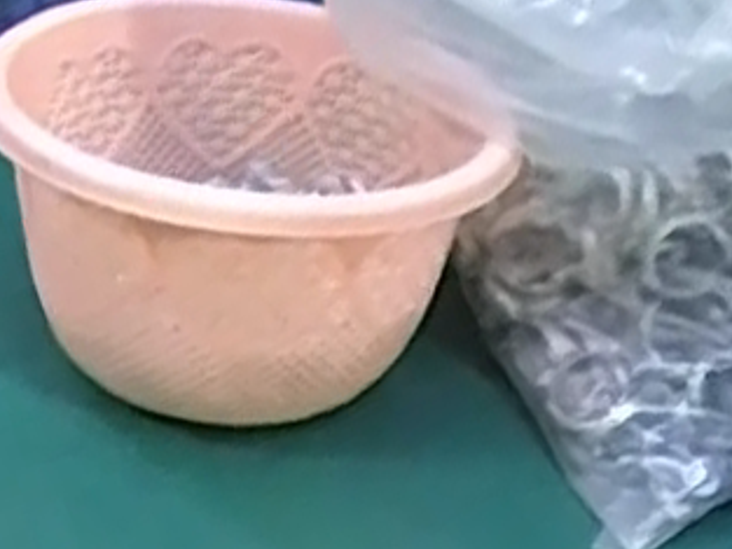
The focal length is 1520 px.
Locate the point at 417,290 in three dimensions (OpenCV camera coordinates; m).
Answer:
(0.014, 0.005, 0.437)

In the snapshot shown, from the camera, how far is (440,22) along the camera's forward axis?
47.0cm

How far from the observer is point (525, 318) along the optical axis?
1.527 feet

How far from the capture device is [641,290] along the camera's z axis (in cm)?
44.4

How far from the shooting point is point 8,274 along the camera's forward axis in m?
0.515

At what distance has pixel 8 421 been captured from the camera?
43.6 centimetres

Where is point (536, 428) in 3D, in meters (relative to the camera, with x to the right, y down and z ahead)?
(0.051, 0.046, 0.459)

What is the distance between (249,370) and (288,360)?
1.1cm

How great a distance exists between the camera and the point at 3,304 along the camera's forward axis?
19.60 inches

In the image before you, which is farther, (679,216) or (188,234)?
(679,216)

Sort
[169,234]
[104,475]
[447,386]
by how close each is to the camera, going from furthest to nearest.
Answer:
[447,386] > [104,475] > [169,234]

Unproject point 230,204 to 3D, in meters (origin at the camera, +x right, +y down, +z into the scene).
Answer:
(-0.033, -0.017, 0.367)

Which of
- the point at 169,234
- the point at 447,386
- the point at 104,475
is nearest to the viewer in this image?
the point at 169,234

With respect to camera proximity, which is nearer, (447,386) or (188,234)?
(188,234)

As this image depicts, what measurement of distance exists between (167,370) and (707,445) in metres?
0.152

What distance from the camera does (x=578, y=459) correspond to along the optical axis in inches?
17.36

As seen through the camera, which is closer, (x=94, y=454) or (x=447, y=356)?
(x=94, y=454)

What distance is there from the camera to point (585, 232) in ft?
1.485

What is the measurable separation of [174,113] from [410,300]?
0.386 ft

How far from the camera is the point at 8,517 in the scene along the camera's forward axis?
40.1 centimetres

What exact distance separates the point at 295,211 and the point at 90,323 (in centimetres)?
7.6

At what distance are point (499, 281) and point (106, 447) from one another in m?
0.128

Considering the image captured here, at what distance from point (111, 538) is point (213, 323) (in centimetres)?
6.4
